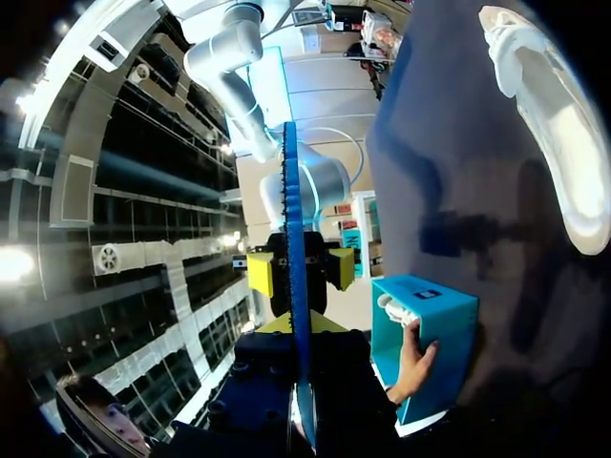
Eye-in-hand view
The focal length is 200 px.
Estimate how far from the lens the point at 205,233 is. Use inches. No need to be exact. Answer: Somewhere near 220 inches.
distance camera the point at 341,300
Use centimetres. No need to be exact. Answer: I'd estimate 244 centimetres.
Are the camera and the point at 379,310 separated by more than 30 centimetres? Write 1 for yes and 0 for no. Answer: 1
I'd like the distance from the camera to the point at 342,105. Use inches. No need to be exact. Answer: Looks like 81 inches.
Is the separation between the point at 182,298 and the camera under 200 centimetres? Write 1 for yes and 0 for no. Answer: 0
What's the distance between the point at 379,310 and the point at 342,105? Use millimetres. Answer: Close to 2331 millimetres.
